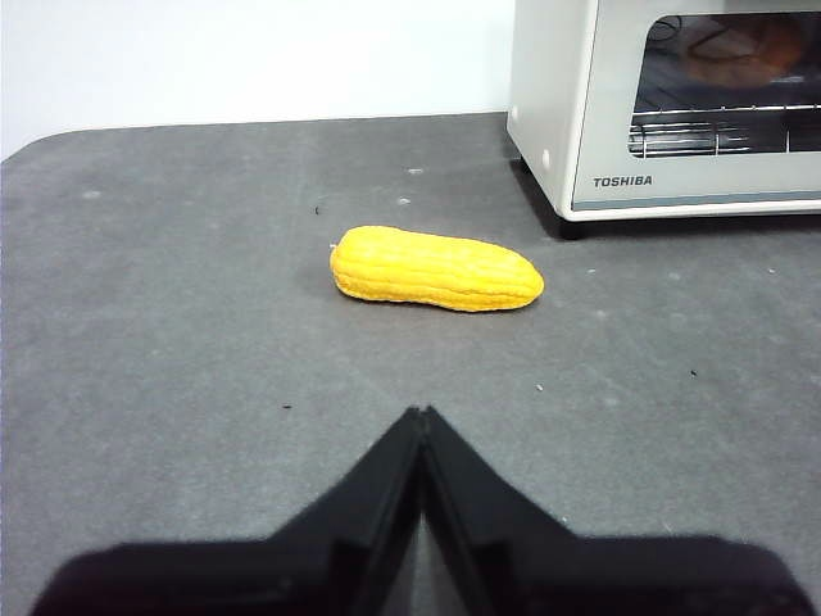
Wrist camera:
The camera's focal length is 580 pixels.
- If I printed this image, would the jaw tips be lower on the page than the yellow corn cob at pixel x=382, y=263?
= yep
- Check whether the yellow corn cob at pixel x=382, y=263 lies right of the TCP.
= nope
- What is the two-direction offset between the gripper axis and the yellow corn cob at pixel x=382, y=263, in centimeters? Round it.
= 2 left, 3 down
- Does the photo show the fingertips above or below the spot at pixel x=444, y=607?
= above
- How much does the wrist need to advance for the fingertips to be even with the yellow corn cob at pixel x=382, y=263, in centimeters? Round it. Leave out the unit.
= 24
